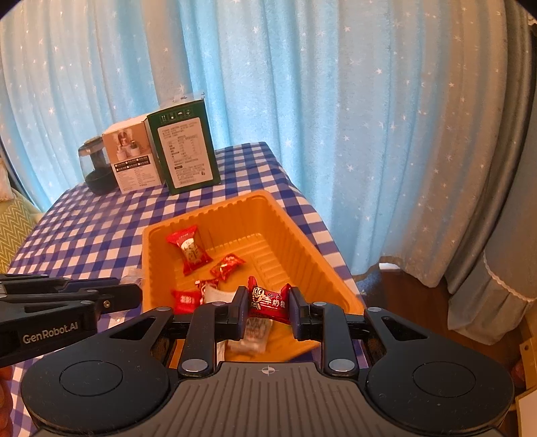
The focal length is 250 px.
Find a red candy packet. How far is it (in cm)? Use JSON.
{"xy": [194, 255], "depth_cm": 37.0}
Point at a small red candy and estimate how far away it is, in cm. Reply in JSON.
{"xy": [230, 261], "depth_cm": 35.9}
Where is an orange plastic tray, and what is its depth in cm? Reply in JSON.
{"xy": [250, 226], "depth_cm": 42.3}
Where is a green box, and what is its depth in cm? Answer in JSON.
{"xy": [178, 129], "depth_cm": 47.7}
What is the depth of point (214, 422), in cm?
3.9
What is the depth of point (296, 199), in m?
0.497
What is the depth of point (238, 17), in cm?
52.8
